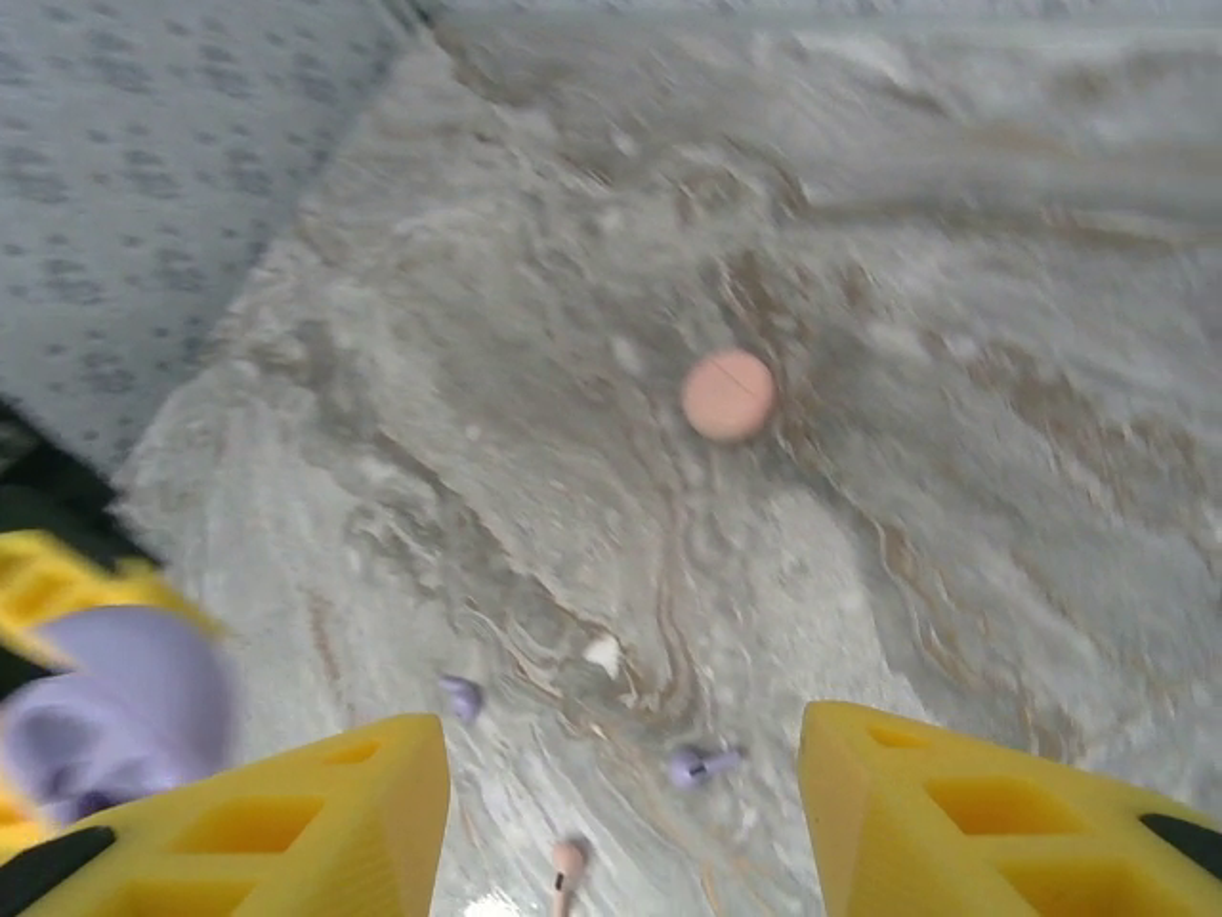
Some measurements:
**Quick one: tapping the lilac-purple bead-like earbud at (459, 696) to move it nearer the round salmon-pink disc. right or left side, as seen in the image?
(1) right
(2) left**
2

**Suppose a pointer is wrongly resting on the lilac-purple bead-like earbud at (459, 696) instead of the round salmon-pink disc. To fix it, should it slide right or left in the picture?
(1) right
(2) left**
1

